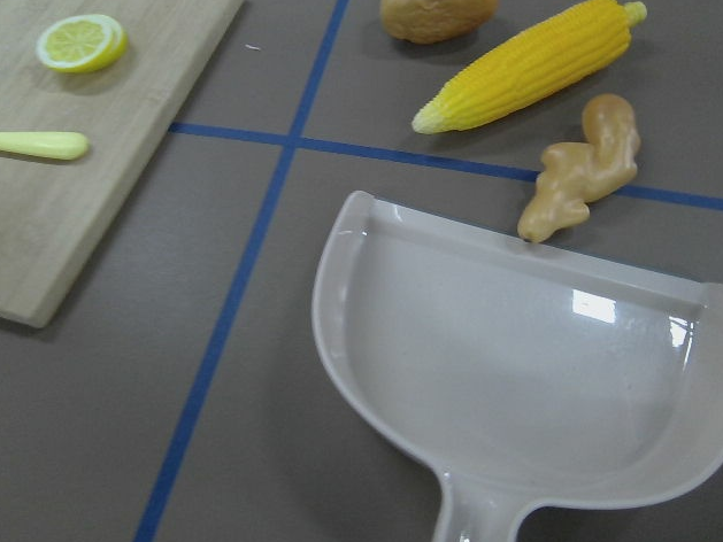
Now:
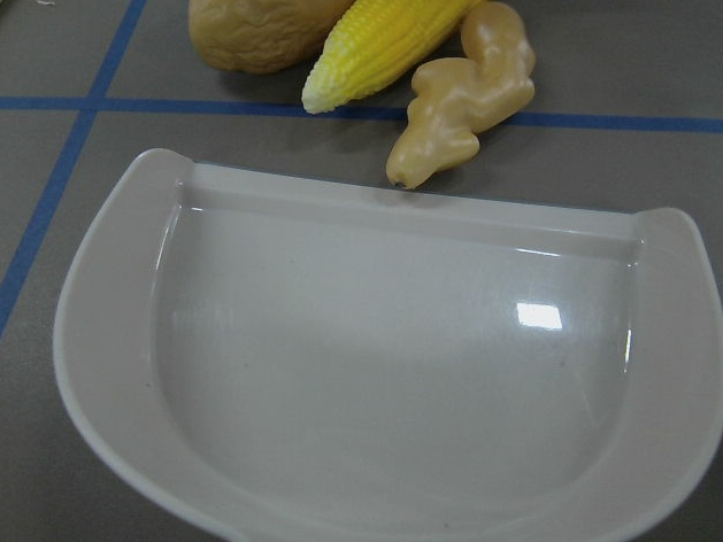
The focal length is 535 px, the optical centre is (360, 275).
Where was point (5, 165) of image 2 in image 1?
[232, 185]
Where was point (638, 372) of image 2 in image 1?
[685, 402]
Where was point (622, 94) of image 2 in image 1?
[710, 177]
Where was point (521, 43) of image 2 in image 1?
[631, 132]
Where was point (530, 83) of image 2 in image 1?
[634, 165]
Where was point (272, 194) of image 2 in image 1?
[427, 232]
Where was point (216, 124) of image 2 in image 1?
[385, 168]
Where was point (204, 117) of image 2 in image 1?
[375, 162]
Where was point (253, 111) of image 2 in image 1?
[413, 161]
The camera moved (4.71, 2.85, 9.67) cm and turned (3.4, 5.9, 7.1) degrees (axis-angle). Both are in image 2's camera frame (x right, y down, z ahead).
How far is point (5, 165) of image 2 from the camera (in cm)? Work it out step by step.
Match in image 1: (232, 185)
Lens distortion: small
Without the rotation = (232, 185) rotated by (-3.4, -5.9, -7.1) degrees = (165, 235)
Parallax in x = 165 − 5 = 160 px
Pixels from centre = 165 − 360 = -195 px
Depth = (focal length × move right − pixels from centre × move ahead) ÷ parallax = (535 × 4.71 − (-195) × 9.67) ÷ 160 = (2519.85 − (-1885.65)) ÷ 160 = 4405.5 ÷ 160 = 27.5 cm
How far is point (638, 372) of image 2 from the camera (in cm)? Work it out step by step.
Match in image 1: (685, 402)
Lens distortion: small
Without the rotation = (685, 402) rotated by (-3.4, -5.9, -7.1) degrees = (632, 391)
Parallax in y = 391 − 372 = 19 px
Pixels from centre = 391 − 275 = 116 px
Depth = (focal length × move down − pixels from centre × move ahead) ÷ parallax = (535 × 2.85 − 116 × 9.67) ÷ 19 = (1524.75 − 1121.72) ÷ 19 = 403.03 ÷ 19 = 21.2 cm
